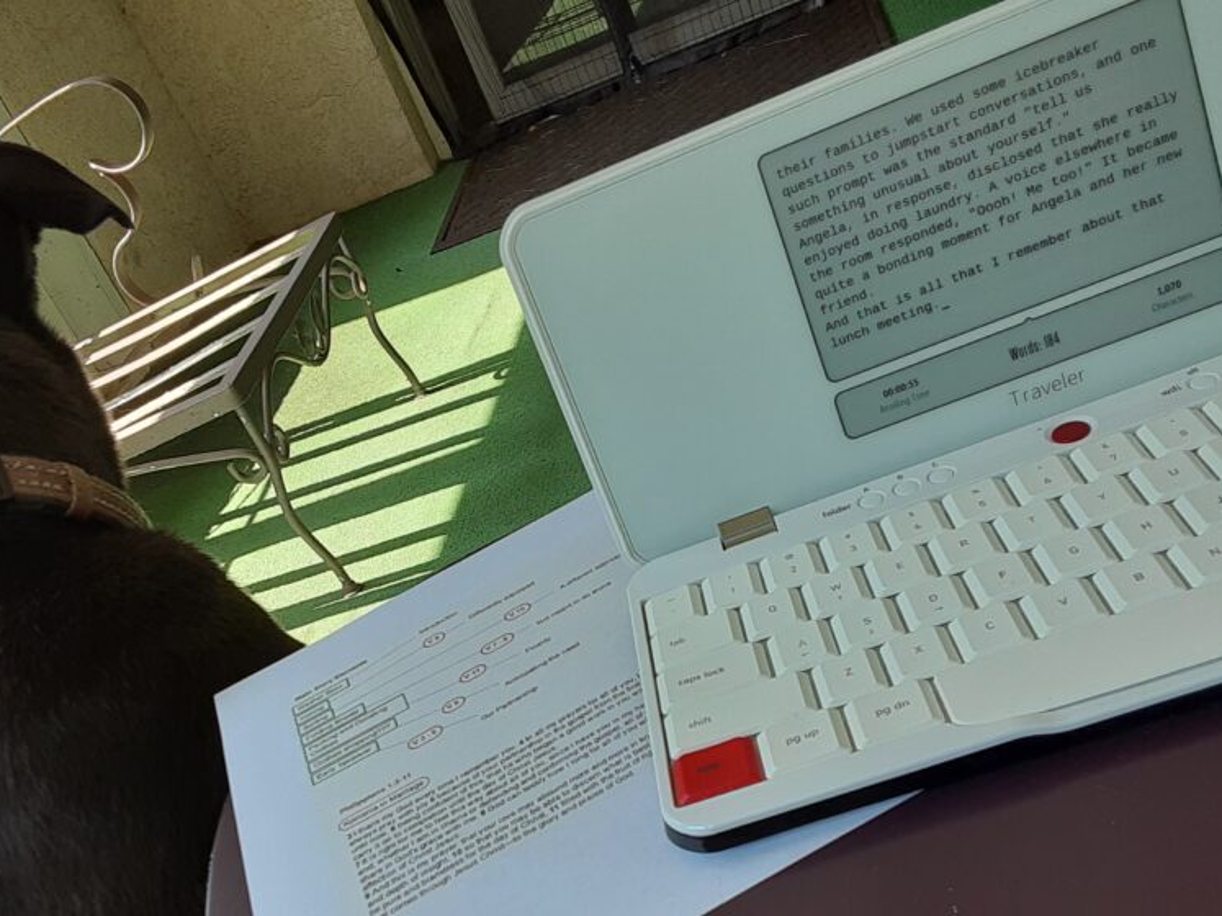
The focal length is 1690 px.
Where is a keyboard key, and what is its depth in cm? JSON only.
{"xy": [730, 713], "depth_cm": 46.1}
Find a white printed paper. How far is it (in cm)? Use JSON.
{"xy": [460, 820], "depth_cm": 49.3}
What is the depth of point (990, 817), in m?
0.426
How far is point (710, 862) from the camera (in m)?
0.446
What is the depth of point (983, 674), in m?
0.435
